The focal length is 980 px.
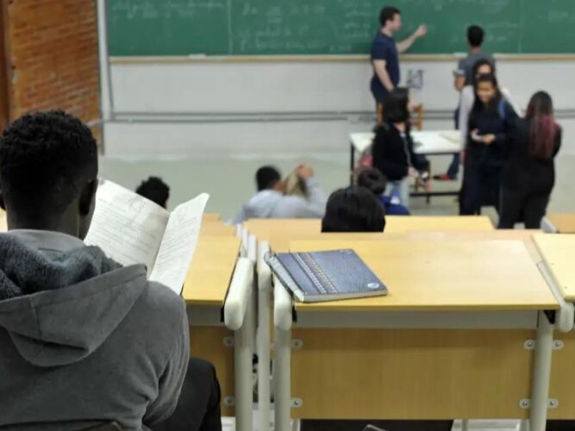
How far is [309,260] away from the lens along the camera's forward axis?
2669 millimetres

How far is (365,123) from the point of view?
9001 millimetres

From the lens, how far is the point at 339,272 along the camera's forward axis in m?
2.60

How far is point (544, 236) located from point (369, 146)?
3933 mm

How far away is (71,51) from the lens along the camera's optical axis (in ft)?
27.2

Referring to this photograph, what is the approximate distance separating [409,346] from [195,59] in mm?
6451

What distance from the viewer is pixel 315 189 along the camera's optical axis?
560 centimetres

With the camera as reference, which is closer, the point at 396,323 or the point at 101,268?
the point at 101,268

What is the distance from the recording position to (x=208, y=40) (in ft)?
28.7

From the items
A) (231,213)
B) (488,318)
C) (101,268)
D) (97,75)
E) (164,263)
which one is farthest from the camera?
(97,75)

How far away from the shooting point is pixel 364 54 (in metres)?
8.80

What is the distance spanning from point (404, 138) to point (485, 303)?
13.1 ft

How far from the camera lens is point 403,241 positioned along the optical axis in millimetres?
2957

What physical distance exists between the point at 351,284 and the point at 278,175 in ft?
10.6

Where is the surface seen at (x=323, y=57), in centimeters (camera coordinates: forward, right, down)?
(882, 33, -142)

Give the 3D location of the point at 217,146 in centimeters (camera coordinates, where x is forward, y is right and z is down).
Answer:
(905, -65, -64)

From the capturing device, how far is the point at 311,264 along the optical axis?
2.64m

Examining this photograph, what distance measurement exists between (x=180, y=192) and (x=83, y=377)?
609cm

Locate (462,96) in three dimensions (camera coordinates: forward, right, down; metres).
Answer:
(6.82, 1.22, -0.83)

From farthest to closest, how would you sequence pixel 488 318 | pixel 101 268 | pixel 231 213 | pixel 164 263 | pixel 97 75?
pixel 97 75
pixel 231 213
pixel 488 318
pixel 164 263
pixel 101 268

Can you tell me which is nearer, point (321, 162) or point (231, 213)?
point (231, 213)

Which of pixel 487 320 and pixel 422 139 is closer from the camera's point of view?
pixel 487 320

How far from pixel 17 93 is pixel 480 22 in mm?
4057
